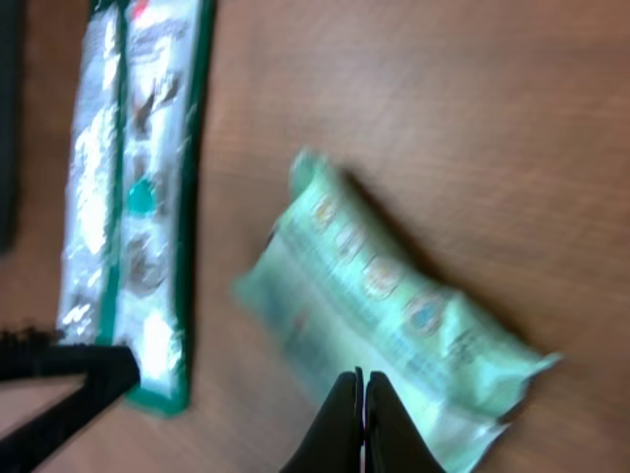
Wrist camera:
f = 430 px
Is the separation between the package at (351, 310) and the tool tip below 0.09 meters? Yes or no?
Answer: yes
